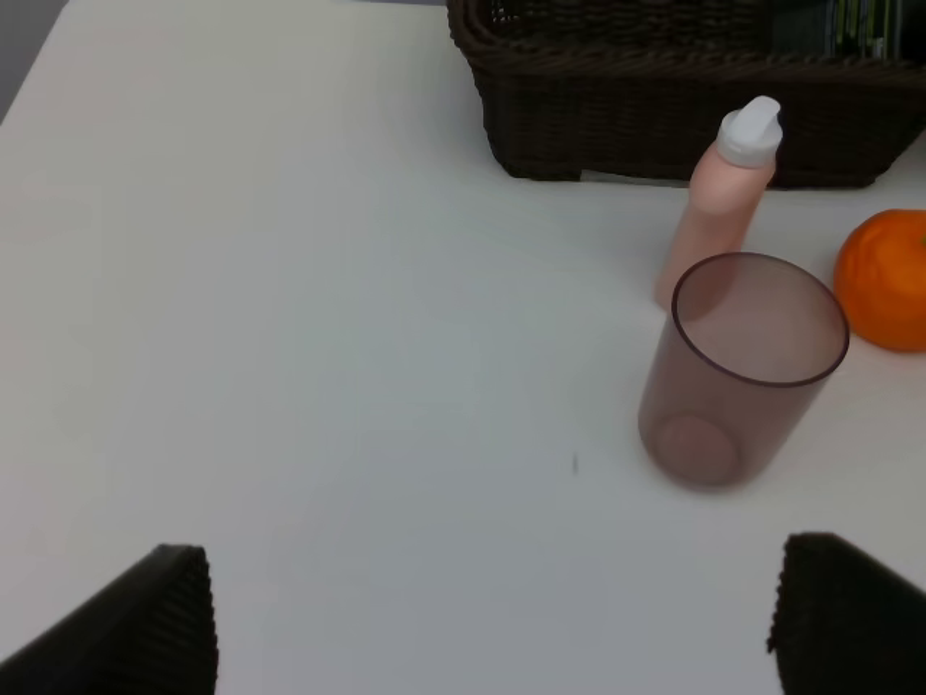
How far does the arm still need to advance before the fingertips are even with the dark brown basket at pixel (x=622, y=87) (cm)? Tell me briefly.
Around 37.1 cm to go.
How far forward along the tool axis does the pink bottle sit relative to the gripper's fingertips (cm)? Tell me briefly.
30.0 cm from the fingertips.
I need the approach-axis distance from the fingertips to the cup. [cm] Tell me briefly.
Roughly 24.9 cm ahead of the tips.
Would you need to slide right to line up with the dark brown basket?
yes
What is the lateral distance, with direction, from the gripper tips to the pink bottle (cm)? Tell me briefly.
About 11.8 cm to the right.
